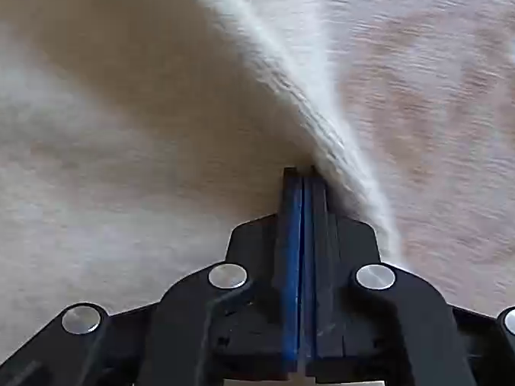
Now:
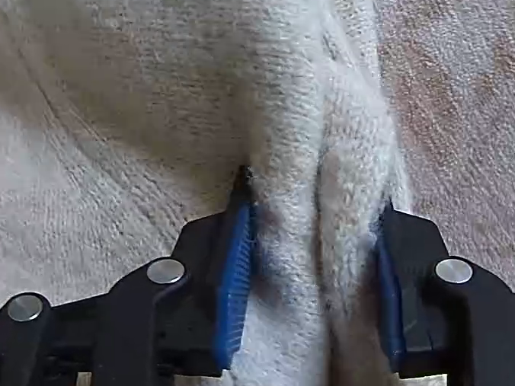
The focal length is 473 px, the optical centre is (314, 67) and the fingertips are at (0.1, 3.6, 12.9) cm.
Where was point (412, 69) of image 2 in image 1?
[385, 94]
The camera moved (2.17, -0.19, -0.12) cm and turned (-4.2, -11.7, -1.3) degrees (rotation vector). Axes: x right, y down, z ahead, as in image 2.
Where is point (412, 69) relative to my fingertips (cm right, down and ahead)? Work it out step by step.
Match in image 1: (385, 94)
Lens distortion: small
Corrected for the turn = (385, 94) rotated by (4.2, 11.7, 1.3) degrees = (488, 63)
Disparity in x = 488 - 412 = 76 px
Pixels from centre = 488 - 314 = 174 px
Depth = (focal length · move right - pixels from centre · move ahead) / disparity = (473 · 2.17 - 174 · (-0.12)) / 76 = (1026.41 - (-20.88)) / 76 = 1047.29 / 76 = 13.8 cm
Right of the camera = (x - centre x) · depth / focal length = (412 - 314) · 13.8 / 473 = 2.9 cm
Down from the camera = (y - centre y) · depth / focal length = (69 - 67) · 13.8 / 473 = 0.1 cm
Offset = (right, down, depth) - fingertips = (2.9, 0.1, 13.8) - (0.1, 3.6, 12.9) = (2.8, -3.5, 0.9) cm
Would the fingertips close on that exact spot? no
